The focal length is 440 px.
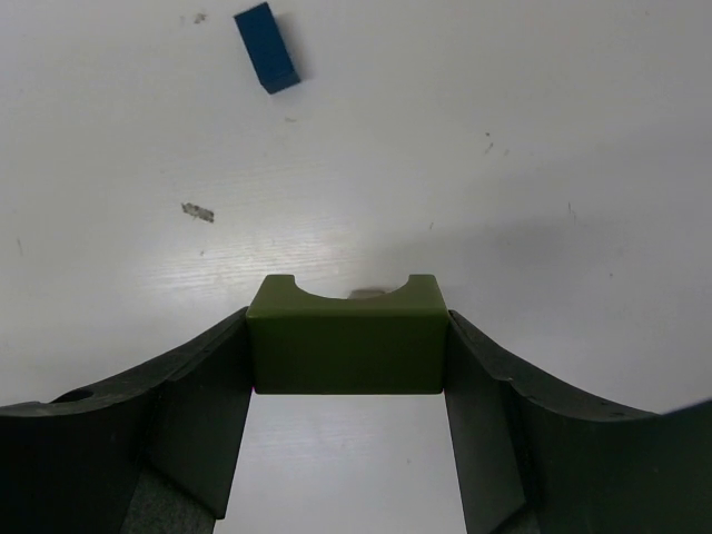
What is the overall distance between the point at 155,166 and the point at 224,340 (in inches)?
13.02

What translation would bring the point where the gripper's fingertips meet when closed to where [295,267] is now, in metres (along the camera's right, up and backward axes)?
(-0.056, 0.016, -0.235)

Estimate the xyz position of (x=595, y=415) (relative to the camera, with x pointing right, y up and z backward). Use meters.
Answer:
(0.034, -0.022, -0.064)

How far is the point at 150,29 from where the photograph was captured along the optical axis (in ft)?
1.243

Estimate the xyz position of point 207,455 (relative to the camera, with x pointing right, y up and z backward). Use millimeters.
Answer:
(-37, -45, -101)

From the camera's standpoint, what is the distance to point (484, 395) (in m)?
0.093

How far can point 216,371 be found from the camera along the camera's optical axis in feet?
0.348

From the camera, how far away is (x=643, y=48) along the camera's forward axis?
0.354 m

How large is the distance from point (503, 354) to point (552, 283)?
0.968ft

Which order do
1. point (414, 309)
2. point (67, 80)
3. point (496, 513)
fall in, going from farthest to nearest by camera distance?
point (67, 80) > point (414, 309) > point (496, 513)

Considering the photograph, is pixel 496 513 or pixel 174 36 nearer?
pixel 496 513

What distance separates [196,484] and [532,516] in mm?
69

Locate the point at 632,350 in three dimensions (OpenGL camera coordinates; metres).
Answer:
(0.227, -0.074, -0.369)

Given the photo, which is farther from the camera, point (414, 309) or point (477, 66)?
point (477, 66)

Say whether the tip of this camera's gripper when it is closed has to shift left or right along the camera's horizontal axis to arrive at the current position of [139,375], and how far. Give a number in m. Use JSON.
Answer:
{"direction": "left", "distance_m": 0.040}

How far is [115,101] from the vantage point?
385 millimetres

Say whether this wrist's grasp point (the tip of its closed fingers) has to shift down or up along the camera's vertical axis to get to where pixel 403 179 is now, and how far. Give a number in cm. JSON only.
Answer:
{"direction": "up", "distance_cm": 9.1}

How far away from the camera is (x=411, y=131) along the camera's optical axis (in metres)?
0.370

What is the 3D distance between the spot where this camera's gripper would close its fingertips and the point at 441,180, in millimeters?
250

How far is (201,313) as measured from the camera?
392 mm

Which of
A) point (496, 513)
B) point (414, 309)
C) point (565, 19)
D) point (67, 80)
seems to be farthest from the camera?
point (67, 80)

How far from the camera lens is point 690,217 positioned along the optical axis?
1.179 ft

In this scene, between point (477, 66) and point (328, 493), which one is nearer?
point (477, 66)

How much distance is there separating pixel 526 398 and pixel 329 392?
7.7cm

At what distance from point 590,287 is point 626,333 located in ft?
0.165

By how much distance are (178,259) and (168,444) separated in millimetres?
338

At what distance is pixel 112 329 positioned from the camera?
399 mm
